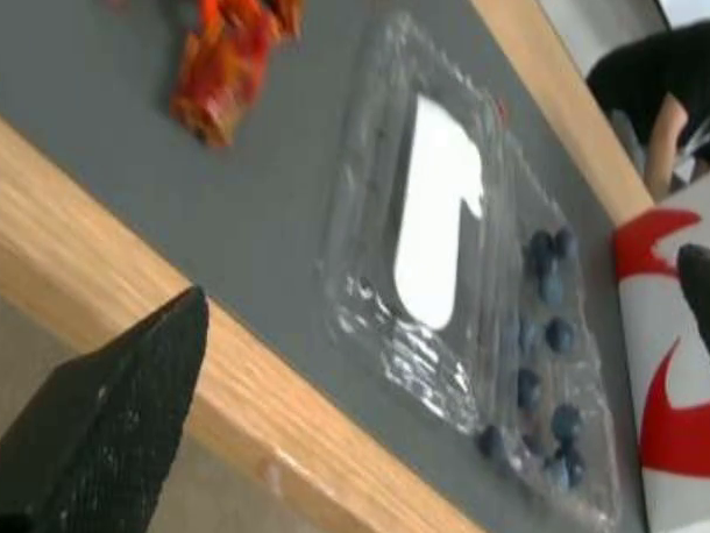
Which one is deeper in the image, the point at (549, 313) or the point at (591, 178)?
The point at (591, 178)

Seen from the camera, which is farther off, the point at (142, 335) or the point at (30, 468)?
The point at (142, 335)

Say the depth of the point at (125, 455).
88 mm

Between the point at (142, 335) and the point at (549, 313), what's the distance?
338 mm

I need to know: is the point at (134, 255) over 100 mm from the camera?
Yes

